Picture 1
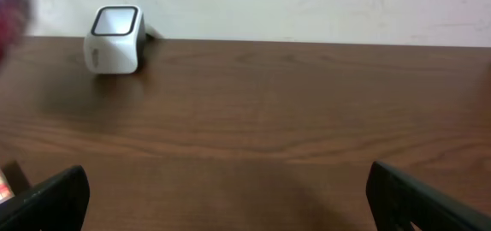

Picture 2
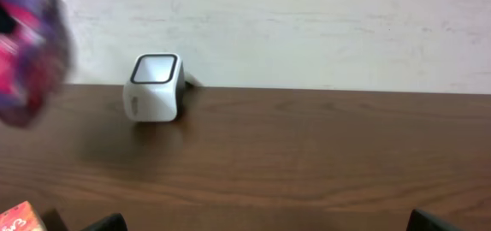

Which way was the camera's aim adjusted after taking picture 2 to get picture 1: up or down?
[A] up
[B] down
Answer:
B
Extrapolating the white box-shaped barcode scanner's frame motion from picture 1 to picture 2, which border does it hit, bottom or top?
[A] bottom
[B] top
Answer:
A
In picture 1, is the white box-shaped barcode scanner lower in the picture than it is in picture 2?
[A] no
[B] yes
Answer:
A
